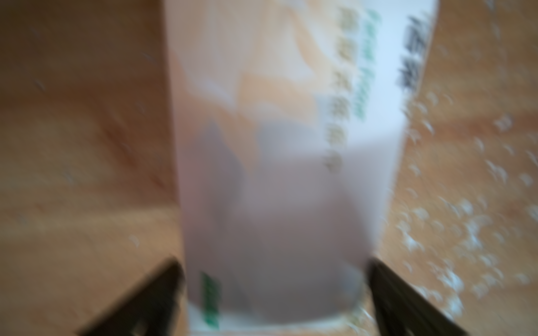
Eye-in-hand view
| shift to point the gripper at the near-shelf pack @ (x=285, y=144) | right: 0 cm, then up: 6 cm |
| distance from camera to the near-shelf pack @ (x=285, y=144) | 6 cm |
